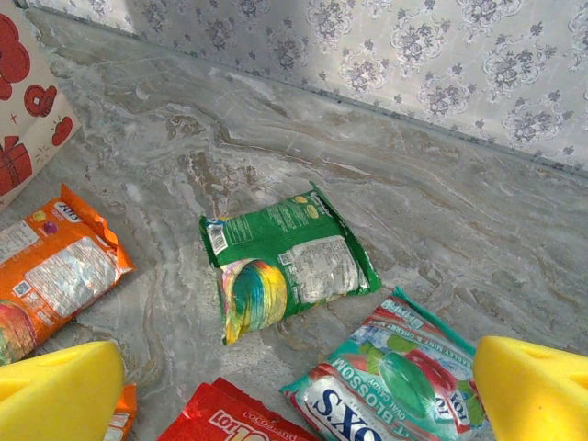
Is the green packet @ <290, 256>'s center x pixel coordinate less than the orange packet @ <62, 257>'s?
no
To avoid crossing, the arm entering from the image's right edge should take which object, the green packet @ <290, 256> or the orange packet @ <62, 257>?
the green packet
